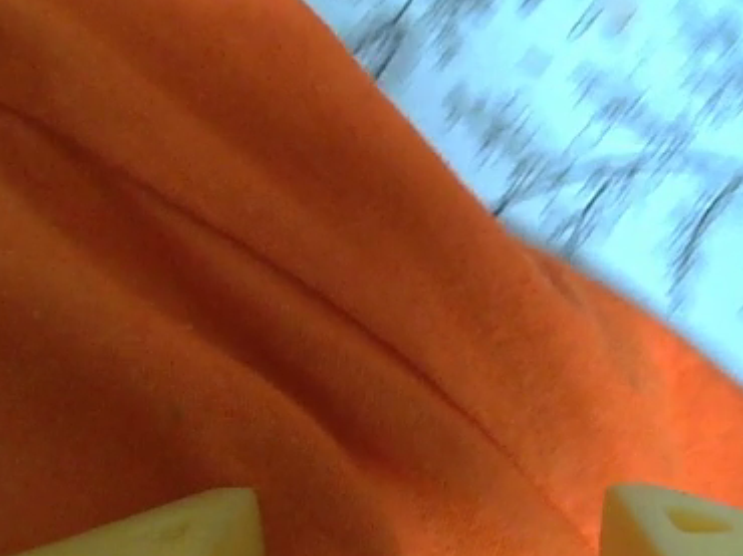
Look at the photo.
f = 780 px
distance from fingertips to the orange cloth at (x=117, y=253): 2.0 in
